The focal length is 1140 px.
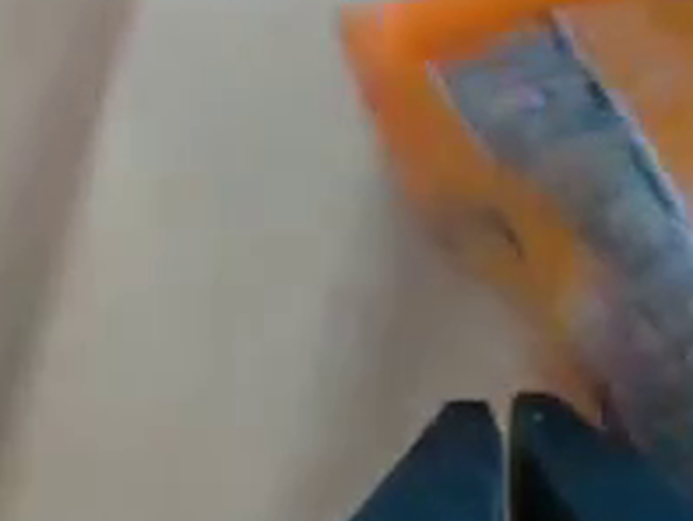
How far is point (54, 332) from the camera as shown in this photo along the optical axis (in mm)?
153

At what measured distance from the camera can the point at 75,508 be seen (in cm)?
14.7

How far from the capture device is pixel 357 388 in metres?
0.142

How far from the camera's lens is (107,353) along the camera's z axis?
0.151 metres

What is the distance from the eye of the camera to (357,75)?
0.478 ft

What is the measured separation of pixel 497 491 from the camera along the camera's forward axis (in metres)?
0.082

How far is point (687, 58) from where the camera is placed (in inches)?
4.57

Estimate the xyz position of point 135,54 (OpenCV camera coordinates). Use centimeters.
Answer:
(-2.9, -2.9, 15.9)

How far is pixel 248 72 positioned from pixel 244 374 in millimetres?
41

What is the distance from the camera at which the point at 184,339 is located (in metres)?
0.149

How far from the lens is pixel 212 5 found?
15.8cm

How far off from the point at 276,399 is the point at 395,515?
0.222ft

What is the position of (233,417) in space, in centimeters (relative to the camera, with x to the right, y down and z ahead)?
(-1.4, 2.0, 14.5)

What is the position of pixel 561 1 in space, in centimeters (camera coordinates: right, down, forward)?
(2.3, -2.8, 12.3)

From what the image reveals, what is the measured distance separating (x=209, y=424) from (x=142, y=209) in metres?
0.030

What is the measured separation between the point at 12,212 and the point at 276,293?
40 mm
